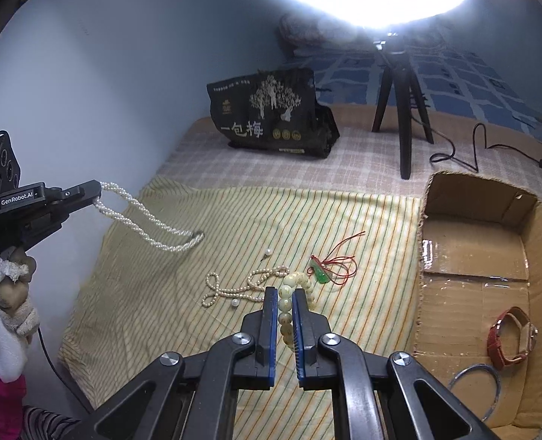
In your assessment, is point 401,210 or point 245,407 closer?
point 245,407

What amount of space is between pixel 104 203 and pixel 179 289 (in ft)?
1.064

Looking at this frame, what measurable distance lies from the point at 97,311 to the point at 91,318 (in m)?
0.024

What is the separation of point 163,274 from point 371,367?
0.331m

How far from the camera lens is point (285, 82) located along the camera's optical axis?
0.991 feet

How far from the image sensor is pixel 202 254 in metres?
0.320

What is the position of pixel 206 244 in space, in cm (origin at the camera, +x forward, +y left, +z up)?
(33.0, 9.5, -3.5)

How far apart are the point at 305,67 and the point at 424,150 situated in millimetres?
694

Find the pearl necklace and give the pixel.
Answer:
(151,227)

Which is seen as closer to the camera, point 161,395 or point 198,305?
point 161,395

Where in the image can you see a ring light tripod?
[403, 96]

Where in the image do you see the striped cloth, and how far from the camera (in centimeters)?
(373, 219), 25.8 centimeters

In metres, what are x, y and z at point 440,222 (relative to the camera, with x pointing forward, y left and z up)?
(0.216, -0.195, 0.000)

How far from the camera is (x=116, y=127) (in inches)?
16.45

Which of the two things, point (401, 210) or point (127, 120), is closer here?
point (401, 210)

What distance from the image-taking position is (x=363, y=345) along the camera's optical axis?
18.1 cm

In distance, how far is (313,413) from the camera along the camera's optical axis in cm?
15.6

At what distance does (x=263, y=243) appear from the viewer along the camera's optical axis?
0.295 metres

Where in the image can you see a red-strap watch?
(511,338)

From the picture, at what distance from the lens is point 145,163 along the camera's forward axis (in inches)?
20.14

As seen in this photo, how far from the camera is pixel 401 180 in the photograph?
28.5cm

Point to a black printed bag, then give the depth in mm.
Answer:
(274, 114), 348 mm

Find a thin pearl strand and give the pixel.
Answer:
(237, 291)
